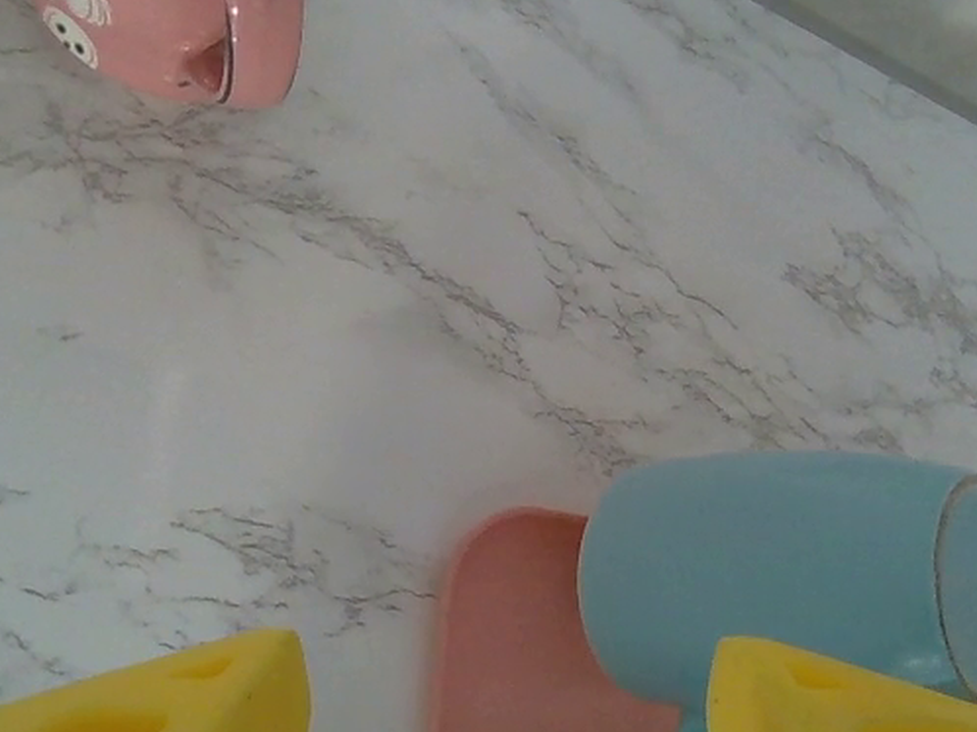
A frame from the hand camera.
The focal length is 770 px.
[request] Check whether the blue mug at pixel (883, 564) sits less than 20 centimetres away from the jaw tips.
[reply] Yes
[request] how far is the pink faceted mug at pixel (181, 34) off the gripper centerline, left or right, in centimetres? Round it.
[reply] Left 10 centimetres
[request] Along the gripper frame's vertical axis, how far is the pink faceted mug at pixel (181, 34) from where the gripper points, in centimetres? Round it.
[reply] Up 6 centimetres
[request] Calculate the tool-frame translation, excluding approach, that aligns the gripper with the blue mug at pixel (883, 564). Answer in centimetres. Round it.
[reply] Right 9 centimetres, down 4 centimetres
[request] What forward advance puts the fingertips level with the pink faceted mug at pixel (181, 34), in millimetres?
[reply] 188 millimetres
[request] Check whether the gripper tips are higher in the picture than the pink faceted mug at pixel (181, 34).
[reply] No
